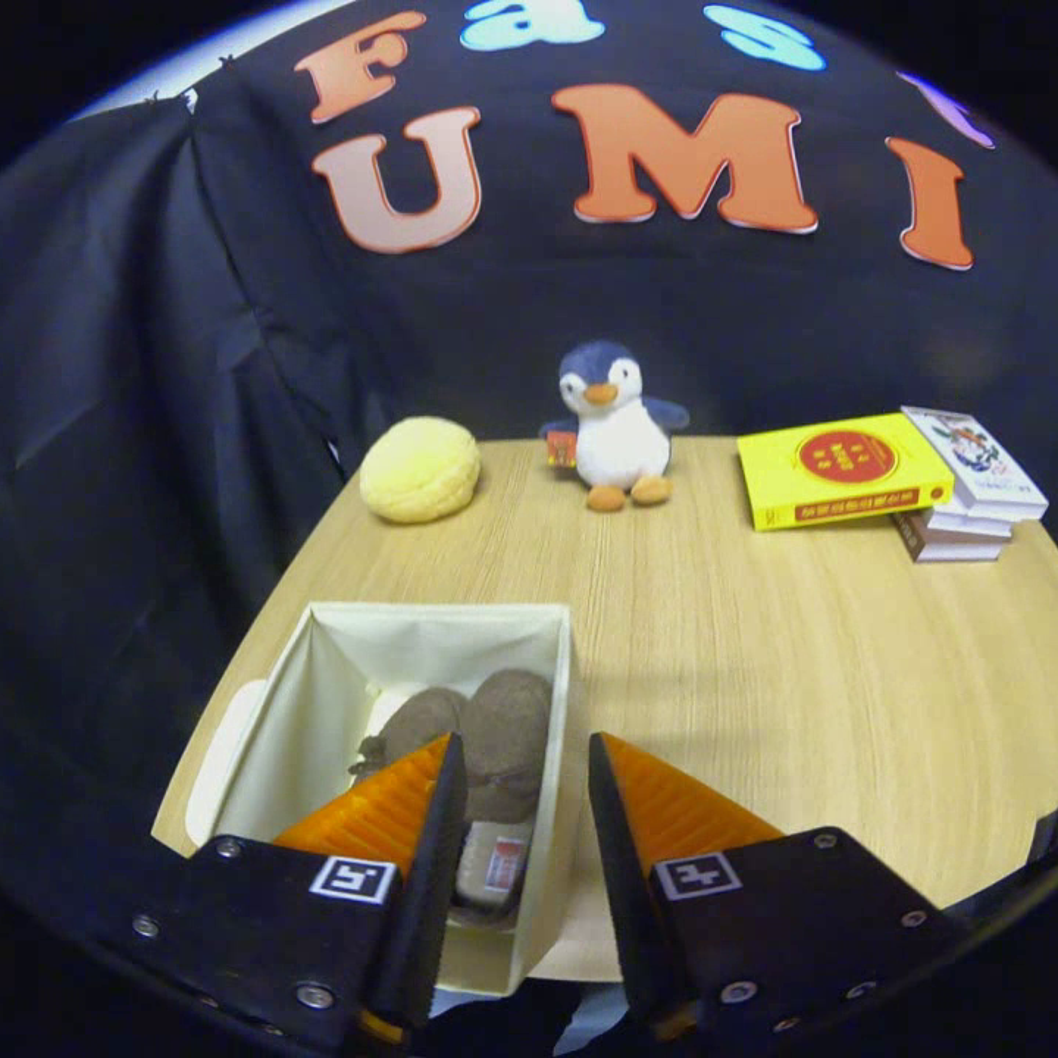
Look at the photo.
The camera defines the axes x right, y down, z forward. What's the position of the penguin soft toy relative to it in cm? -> (10.8, -16.6, 55.4)
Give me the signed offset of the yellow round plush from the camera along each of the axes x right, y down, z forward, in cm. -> (-12.4, -11.2, 57.0)
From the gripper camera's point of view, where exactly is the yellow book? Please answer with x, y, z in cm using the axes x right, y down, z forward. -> (39.2, -11.2, 48.5)
